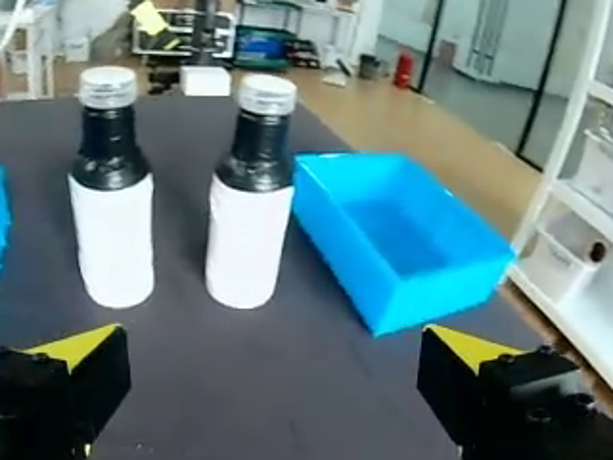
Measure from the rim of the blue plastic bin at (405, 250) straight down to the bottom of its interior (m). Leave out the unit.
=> 0.069
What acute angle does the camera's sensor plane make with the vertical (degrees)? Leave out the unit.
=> 35
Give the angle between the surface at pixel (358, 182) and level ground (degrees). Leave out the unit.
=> 83
